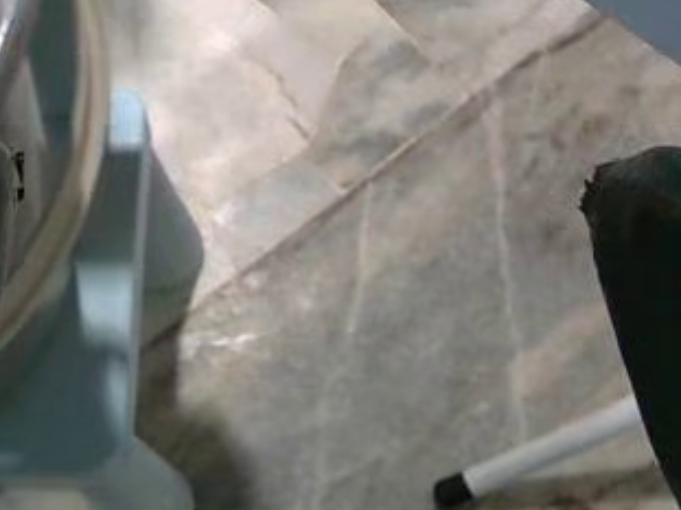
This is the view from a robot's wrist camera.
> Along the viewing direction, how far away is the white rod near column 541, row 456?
0.814 m
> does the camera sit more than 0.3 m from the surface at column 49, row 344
yes
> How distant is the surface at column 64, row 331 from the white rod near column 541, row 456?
0.438 m
